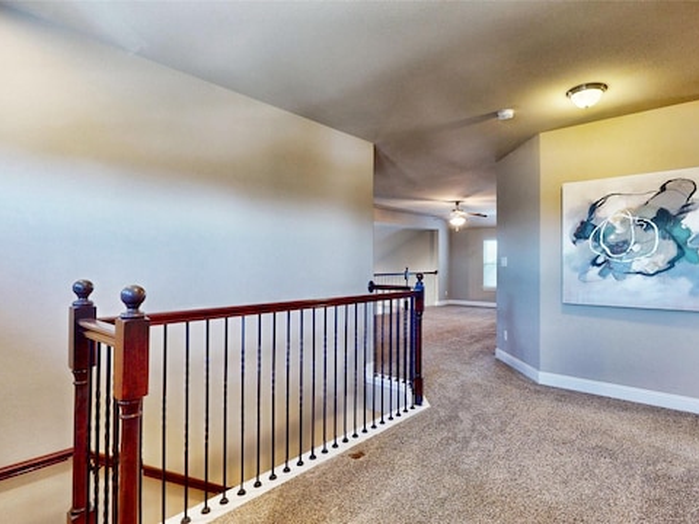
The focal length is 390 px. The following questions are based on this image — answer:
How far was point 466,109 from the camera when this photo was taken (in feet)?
10.5

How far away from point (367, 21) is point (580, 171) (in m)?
2.53

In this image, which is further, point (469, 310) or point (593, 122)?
point (469, 310)

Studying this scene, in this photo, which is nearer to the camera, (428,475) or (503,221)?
(428,475)

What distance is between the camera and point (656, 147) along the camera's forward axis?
9.96 ft

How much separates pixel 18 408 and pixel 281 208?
2119mm

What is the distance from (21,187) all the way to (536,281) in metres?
4.05

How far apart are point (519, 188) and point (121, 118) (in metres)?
3.73

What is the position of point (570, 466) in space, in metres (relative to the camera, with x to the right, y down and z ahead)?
(1.32, 1.22, 2.17)

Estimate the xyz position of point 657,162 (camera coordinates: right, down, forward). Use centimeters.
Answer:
(264, -85, 303)

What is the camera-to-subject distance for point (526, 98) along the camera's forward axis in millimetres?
2944

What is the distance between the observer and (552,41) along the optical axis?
2.19m

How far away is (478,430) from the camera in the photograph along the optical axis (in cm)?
273

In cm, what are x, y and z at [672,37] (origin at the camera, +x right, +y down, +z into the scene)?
(188, -131, 205)

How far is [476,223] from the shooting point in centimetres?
1037

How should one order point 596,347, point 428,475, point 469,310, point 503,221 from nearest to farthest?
point 428,475, point 596,347, point 503,221, point 469,310

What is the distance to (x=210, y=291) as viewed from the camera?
3.02 metres

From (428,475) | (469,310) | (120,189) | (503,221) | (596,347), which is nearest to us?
(428,475)

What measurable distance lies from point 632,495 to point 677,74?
271 cm

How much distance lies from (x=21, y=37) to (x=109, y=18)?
18.3 inches

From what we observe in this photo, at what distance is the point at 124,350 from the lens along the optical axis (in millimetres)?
1369

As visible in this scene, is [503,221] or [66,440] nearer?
[66,440]

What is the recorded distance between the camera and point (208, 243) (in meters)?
3.03
